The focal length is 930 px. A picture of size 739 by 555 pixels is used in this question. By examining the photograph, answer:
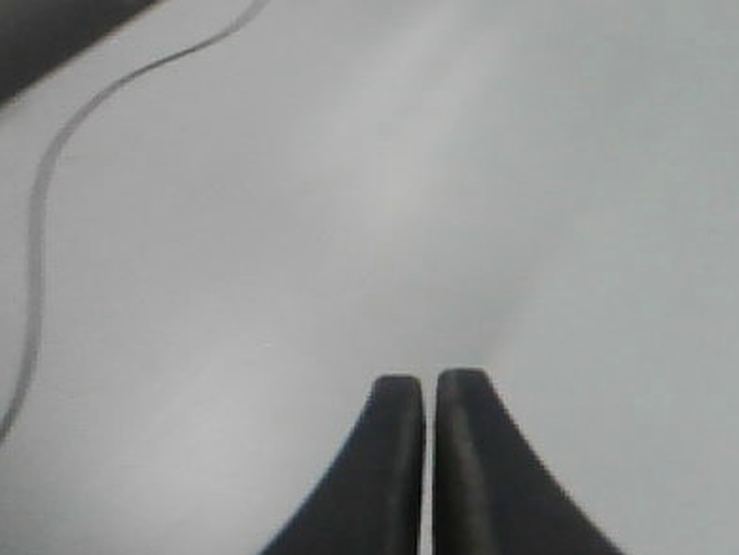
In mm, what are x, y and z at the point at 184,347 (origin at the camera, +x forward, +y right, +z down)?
(1351, -258, 97)

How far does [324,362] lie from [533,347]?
1.041 ft

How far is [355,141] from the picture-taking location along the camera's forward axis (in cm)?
166.7

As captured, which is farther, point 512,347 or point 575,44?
point 575,44

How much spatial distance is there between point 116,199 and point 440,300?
1.764ft

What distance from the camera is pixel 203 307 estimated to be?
4.588 feet

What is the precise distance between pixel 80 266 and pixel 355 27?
784 millimetres

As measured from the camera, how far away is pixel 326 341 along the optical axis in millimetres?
1386

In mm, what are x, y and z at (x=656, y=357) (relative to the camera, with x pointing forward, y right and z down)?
(1437, 443, 123)

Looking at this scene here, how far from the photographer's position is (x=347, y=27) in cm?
188.3

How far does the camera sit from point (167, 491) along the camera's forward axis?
1217 mm

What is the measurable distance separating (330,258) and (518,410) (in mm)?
378

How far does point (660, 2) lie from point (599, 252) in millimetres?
853

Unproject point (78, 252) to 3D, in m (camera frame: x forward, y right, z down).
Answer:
(1.437, -0.432, -0.039)

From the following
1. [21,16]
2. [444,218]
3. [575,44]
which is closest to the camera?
[21,16]

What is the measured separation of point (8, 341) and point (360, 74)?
0.816 metres

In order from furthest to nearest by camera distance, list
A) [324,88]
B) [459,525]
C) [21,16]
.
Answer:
[324,88]
[21,16]
[459,525]

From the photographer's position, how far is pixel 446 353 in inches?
54.97

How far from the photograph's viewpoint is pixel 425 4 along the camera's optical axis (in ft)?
6.485

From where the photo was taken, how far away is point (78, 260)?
1.429 m

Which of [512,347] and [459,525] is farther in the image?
[512,347]

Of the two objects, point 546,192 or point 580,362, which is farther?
point 546,192

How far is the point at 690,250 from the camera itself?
5.233ft
